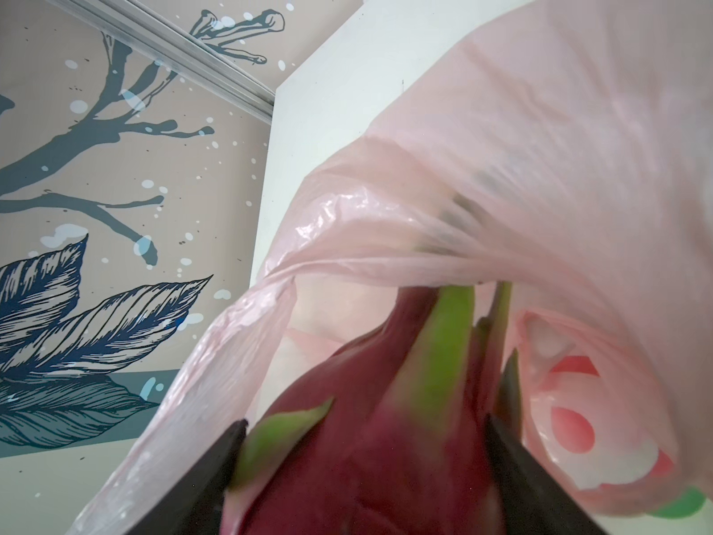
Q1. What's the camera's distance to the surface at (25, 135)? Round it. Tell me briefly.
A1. Roughly 38 centimetres from the viewpoint.

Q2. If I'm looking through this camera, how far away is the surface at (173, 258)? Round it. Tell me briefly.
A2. 48 centimetres from the camera.

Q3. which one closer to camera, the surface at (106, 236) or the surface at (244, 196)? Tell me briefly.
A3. the surface at (106, 236)

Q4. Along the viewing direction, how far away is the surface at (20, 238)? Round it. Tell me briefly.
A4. 38 centimetres.

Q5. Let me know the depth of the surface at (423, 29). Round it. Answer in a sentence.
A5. I'd estimate 30 centimetres.

